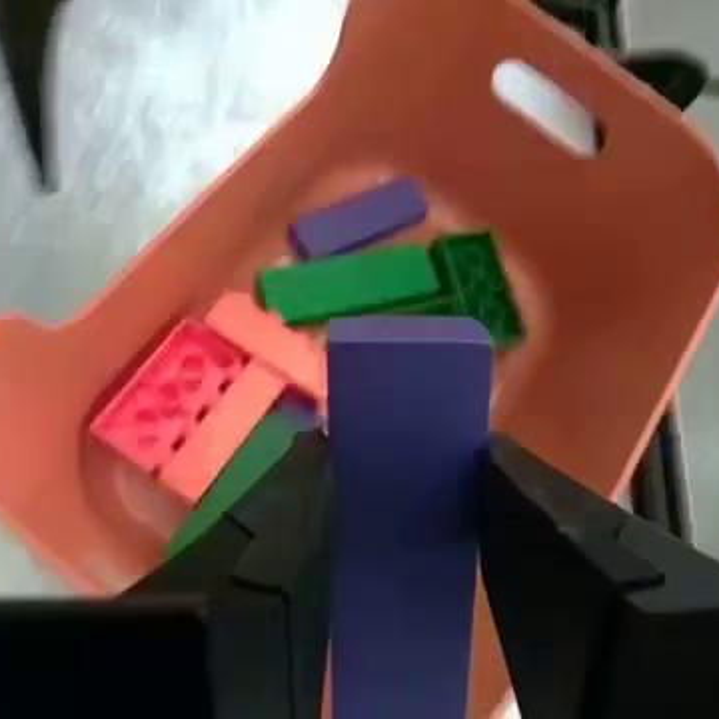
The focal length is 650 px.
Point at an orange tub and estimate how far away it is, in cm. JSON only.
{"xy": [616, 222], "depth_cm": 31.0}
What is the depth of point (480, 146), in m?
0.342
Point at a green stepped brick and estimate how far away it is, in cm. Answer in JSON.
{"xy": [362, 282], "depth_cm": 32.9}
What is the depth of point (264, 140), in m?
0.277
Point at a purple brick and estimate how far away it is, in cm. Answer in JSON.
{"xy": [354, 222], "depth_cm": 34.3}
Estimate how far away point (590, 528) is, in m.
0.072
